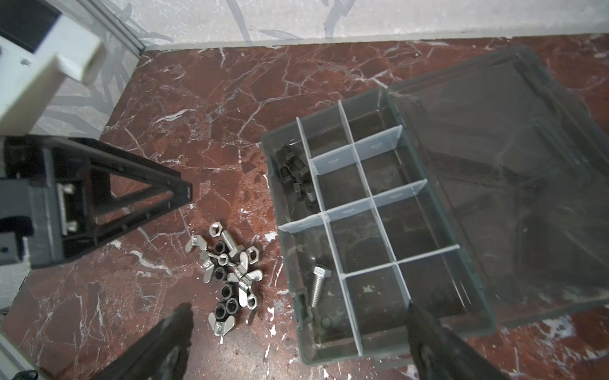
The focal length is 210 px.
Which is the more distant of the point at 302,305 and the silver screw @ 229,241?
silver screw @ 229,241
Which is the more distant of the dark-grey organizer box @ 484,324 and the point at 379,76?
point at 379,76
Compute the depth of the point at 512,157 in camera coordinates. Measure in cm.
28
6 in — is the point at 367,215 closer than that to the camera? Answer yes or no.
No
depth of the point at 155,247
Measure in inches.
16
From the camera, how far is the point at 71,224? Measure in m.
0.12
